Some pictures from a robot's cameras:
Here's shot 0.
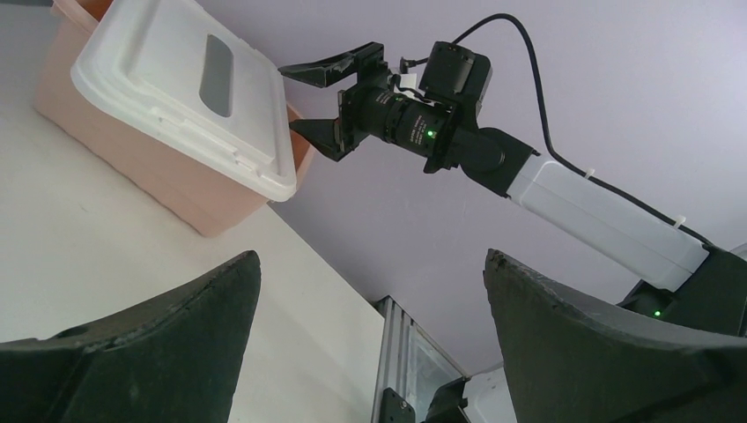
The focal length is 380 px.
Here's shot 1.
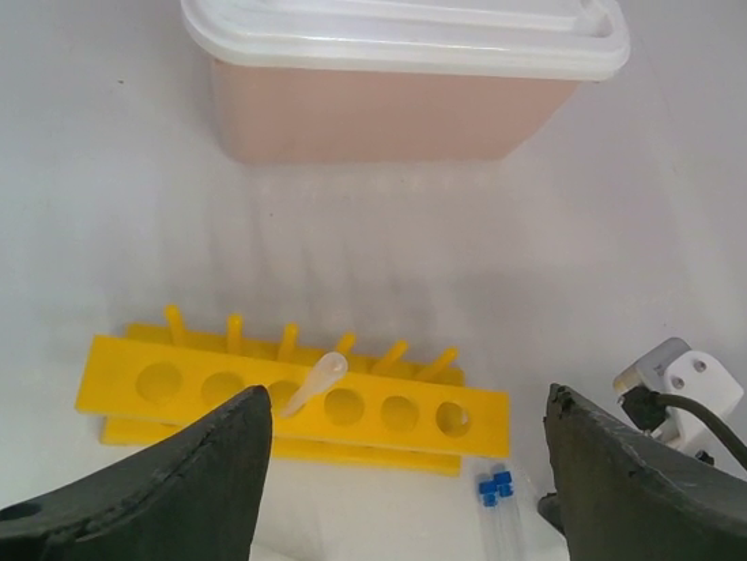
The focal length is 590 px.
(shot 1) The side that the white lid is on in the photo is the right.
